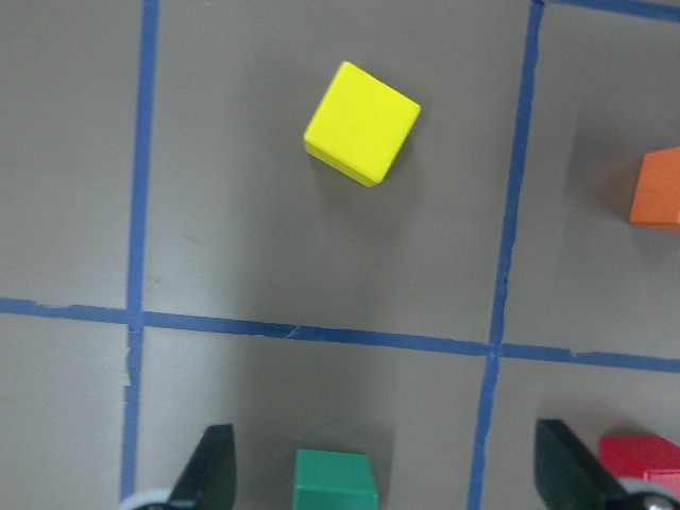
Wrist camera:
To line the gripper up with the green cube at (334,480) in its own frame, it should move 1.9 cm to the left and 9.4 cm down.
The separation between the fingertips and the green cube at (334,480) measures 16.2 cm.
